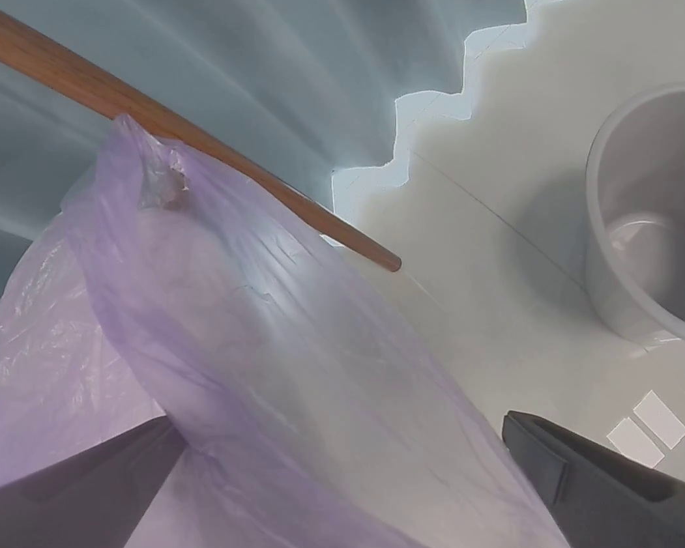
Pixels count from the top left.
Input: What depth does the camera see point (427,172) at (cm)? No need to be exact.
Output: About 58 cm
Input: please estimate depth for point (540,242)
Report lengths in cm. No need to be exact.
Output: About 45 cm
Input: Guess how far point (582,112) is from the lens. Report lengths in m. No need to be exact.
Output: About 0.45 m
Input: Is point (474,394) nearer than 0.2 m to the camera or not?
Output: No
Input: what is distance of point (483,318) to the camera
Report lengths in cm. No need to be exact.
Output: About 47 cm
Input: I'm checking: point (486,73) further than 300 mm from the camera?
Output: Yes
